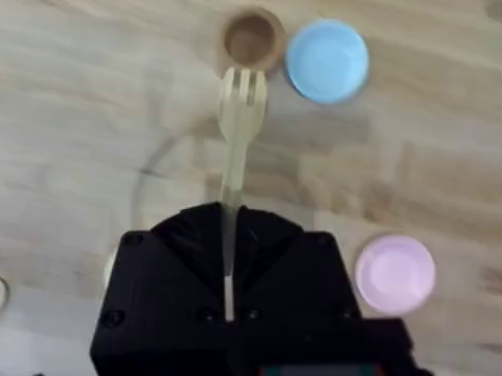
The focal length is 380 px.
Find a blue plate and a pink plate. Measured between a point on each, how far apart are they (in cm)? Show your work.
Blue plate: at (326, 55), depth ≈ 37.4 cm
Pink plate: at (395, 272), depth ≈ 38.6 cm
Offset in the image plane ≈ 22.7 cm
Depth offset = 38.6 - 37.4 = 1.2 cm
Distance = sqrt(offset in the image plane^2 + depth offset^2) = sqrt(22.7^2 + 1.2^2) = 22.7 cm
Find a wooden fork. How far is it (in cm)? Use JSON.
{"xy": [243, 84], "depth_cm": 19.4}
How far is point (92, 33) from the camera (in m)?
0.365
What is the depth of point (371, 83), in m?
0.382
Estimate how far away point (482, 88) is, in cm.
38.9
